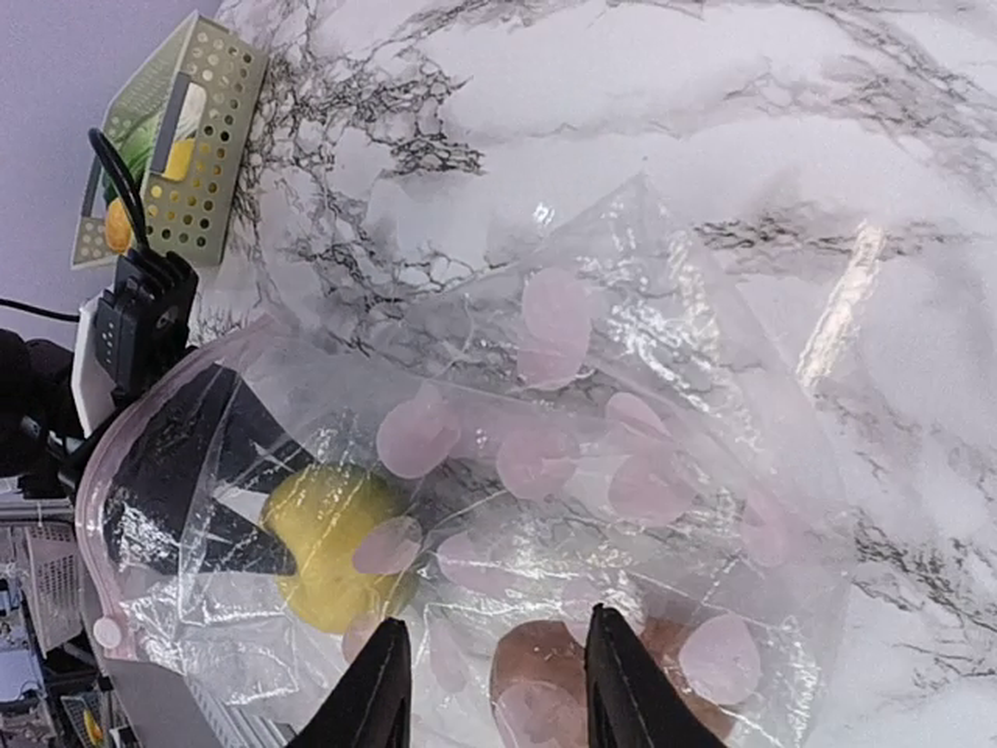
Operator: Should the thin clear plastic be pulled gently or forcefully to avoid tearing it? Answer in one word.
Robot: Gently
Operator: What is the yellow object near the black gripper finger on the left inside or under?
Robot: A clear plastic bag with pink dots
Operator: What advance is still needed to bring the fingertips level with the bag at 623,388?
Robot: 10.6cm
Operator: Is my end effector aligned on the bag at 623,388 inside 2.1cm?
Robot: No
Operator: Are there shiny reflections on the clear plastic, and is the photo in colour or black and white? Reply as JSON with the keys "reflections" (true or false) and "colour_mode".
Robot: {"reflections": true, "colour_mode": "colour"}
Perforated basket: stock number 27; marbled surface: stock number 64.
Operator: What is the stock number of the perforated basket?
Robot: Stock number 27
